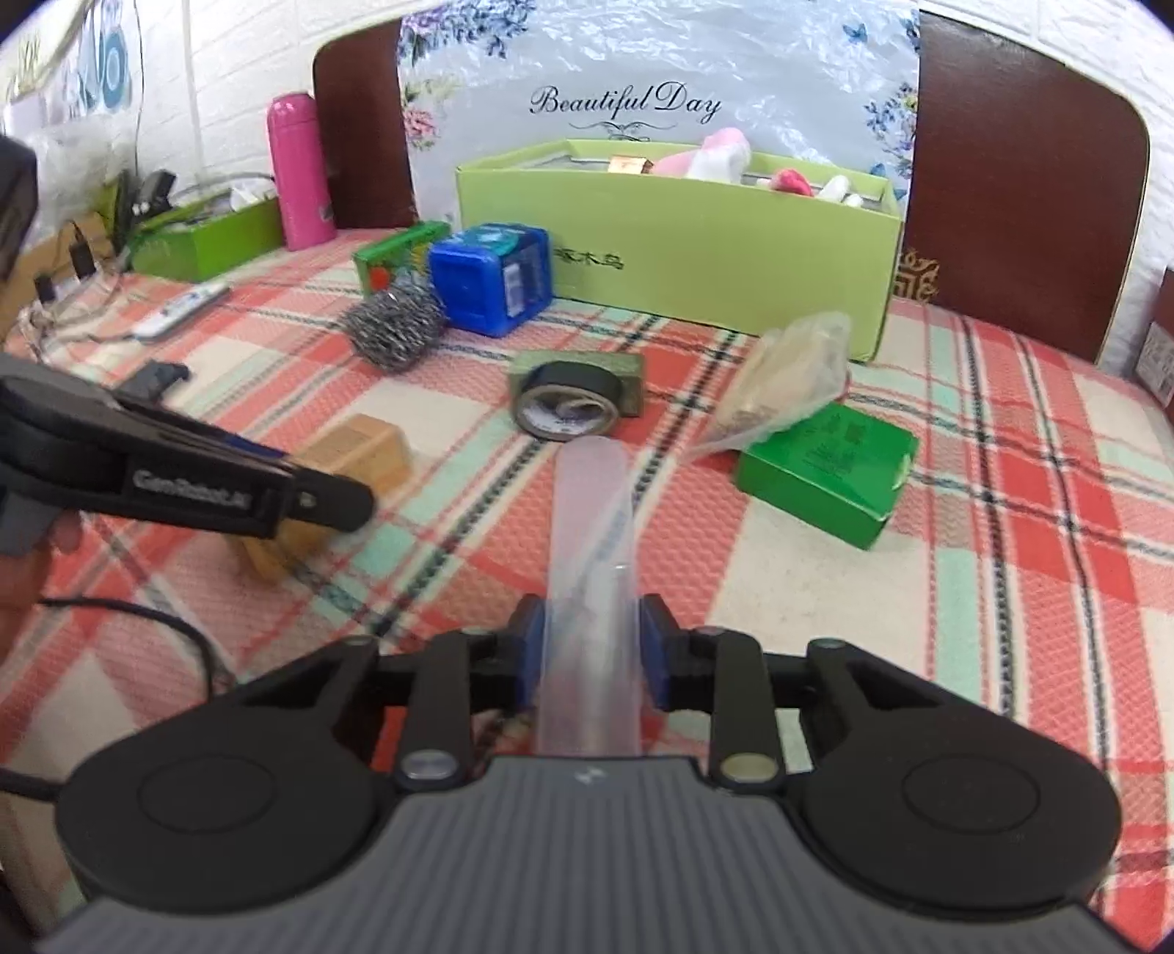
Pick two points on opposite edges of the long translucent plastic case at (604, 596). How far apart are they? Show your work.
True size ≈ 2.3 cm
Opposite edges: (547, 596), (637, 596)
Size in pixels = 637 - 547 = 90 px
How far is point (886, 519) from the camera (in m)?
0.175
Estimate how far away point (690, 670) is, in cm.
9.1
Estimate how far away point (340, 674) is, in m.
0.074
